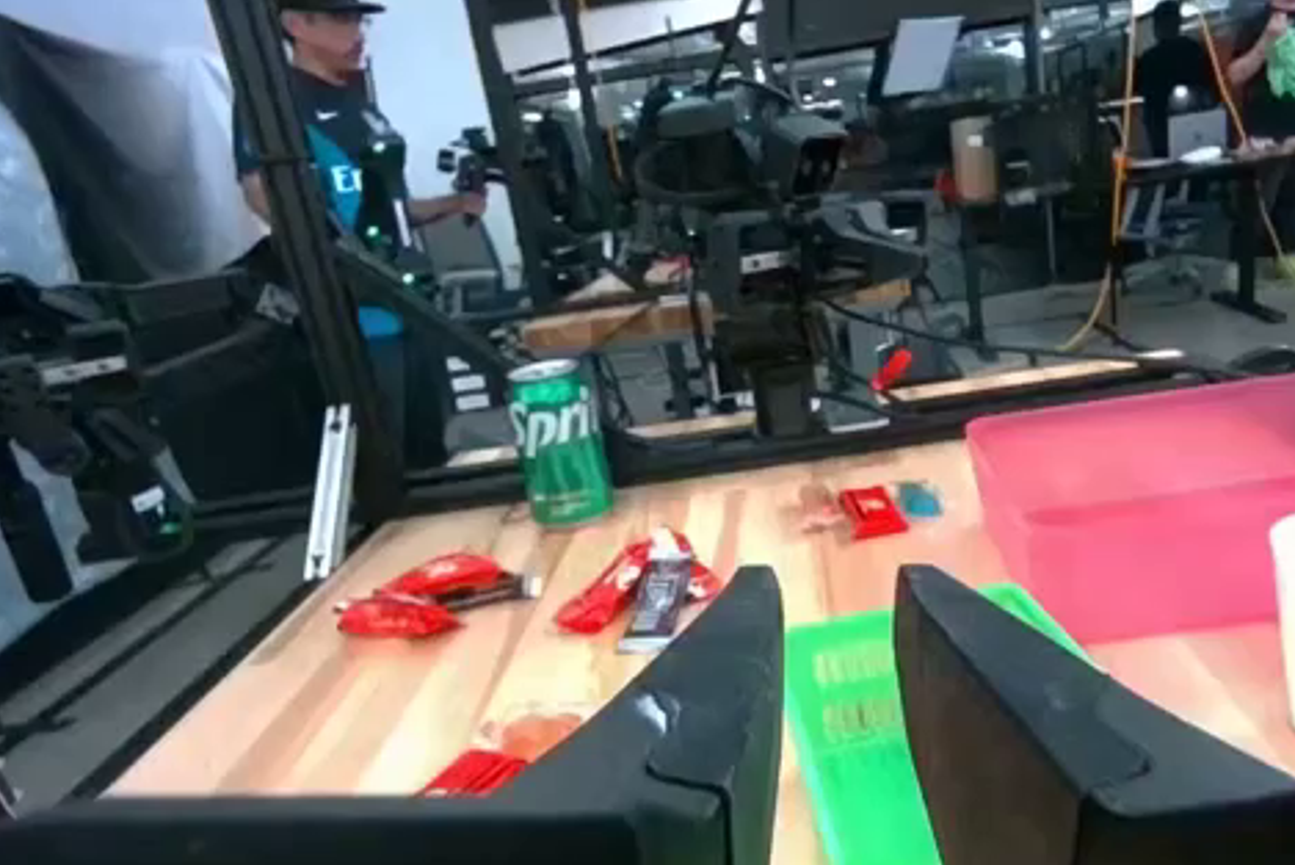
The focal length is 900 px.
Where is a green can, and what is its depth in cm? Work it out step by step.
Pixel: (553, 415)
Edges: (543, 364), (577, 523)
Apparent size = sqrt((577 - 543)**2 + (523 - 364)**2) = 163 px
Real size ~ 12.4 cm
Depth = focal length * real size / apparent size = 900 * 12.4 / 163 = 68.5 cm
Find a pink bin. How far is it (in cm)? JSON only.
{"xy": [1144, 485], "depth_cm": 59.6}
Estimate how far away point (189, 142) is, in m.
3.07
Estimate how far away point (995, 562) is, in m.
0.54
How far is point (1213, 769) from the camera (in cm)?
6.1
